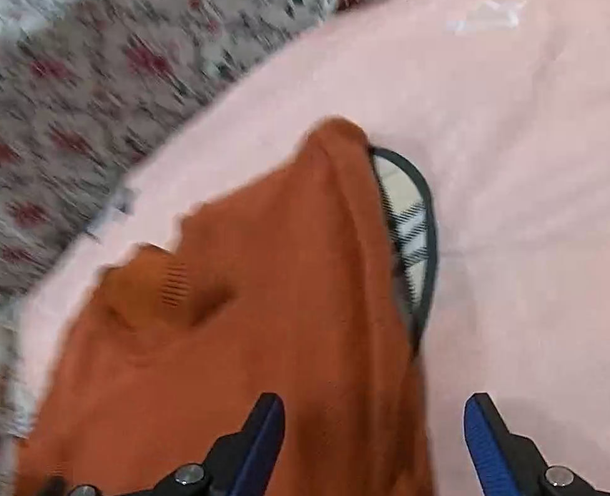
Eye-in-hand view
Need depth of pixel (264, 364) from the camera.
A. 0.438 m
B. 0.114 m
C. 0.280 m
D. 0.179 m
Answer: D. 0.179 m
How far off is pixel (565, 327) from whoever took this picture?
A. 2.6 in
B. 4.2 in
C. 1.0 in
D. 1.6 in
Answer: B. 4.2 in
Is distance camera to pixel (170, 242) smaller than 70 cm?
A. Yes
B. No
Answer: A. Yes
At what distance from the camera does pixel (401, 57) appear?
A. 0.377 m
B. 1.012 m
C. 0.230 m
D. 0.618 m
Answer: C. 0.230 m
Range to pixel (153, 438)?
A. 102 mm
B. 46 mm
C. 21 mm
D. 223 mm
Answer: D. 223 mm
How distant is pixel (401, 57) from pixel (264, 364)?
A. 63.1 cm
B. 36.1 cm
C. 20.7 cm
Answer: C. 20.7 cm
